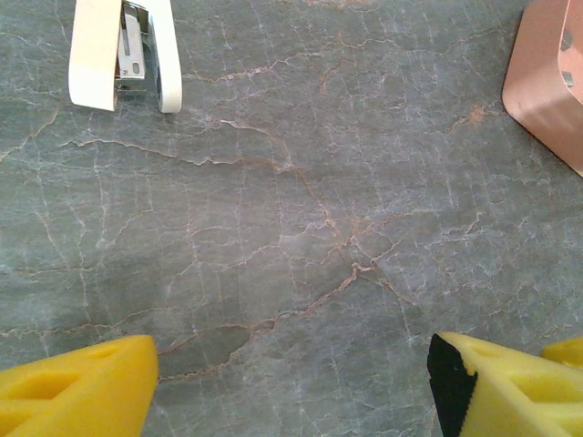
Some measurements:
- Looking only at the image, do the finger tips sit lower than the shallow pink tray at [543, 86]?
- yes
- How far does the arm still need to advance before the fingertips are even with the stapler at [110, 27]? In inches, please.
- 3.4 in
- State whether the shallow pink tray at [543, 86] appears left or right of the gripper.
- right
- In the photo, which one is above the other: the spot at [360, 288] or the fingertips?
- the spot at [360, 288]
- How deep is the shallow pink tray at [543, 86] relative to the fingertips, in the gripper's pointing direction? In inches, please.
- 7.3 in
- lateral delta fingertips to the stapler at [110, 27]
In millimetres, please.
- 71 mm to the left
